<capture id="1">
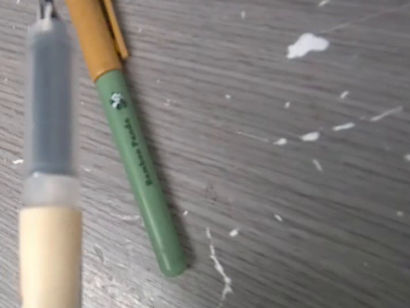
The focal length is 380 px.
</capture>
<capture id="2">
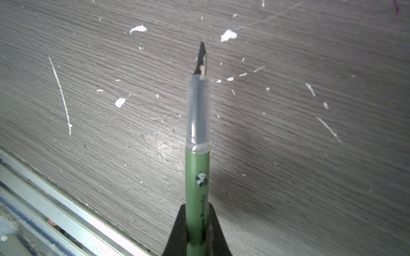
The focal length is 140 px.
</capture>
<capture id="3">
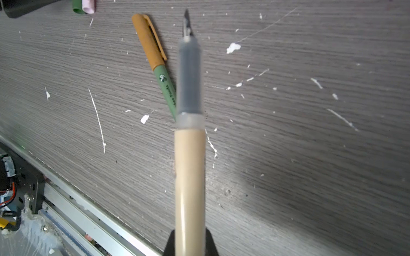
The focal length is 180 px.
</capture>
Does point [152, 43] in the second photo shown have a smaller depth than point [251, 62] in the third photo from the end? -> Yes.
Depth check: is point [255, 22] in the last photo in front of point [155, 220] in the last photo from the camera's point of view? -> Yes.
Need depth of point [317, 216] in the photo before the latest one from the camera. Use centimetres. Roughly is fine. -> 10
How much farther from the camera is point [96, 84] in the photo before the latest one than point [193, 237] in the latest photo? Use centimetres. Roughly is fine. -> 8
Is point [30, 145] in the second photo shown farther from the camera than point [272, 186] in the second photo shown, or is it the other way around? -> point [30, 145] in the second photo shown
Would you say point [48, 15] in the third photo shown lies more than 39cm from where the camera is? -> No.
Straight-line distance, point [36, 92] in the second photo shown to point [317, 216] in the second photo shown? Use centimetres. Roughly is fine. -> 29
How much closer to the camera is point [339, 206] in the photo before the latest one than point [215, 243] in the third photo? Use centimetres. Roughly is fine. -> 6
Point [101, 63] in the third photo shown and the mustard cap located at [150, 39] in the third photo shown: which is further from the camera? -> point [101, 63] in the third photo shown
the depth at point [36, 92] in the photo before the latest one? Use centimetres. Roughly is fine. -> 16
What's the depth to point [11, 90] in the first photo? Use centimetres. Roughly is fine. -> 17
